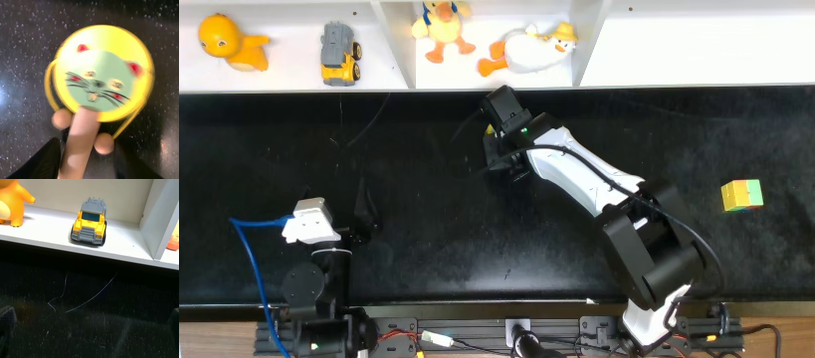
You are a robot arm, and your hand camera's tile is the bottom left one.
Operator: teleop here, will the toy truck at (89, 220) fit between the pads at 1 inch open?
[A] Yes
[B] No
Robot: B
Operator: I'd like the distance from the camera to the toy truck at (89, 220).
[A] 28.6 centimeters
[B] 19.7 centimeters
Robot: A
